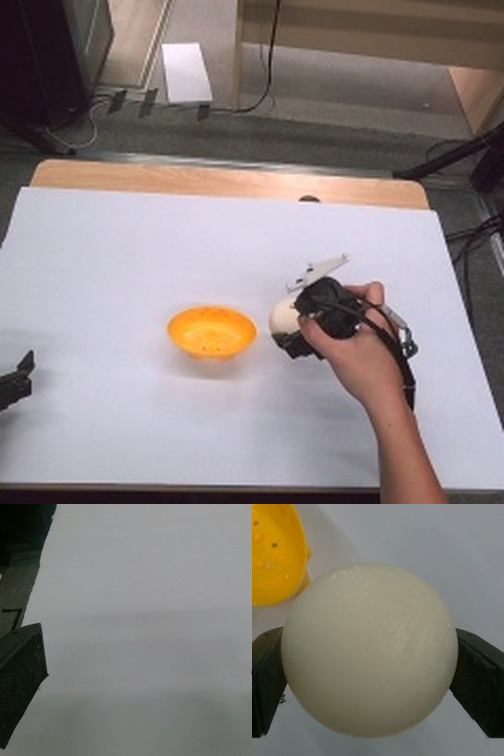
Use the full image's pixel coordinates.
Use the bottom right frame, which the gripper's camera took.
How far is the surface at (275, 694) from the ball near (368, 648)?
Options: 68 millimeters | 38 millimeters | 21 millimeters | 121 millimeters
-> 38 millimeters
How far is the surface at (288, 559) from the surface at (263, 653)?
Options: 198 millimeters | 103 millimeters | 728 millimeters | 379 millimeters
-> 103 millimeters
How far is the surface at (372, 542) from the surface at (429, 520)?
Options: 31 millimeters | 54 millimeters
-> 54 millimeters
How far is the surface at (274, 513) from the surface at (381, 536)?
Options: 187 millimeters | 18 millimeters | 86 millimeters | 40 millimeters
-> 86 millimeters
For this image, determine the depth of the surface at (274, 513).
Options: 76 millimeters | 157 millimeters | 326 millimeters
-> 157 millimeters
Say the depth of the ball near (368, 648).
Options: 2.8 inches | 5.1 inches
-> 2.8 inches
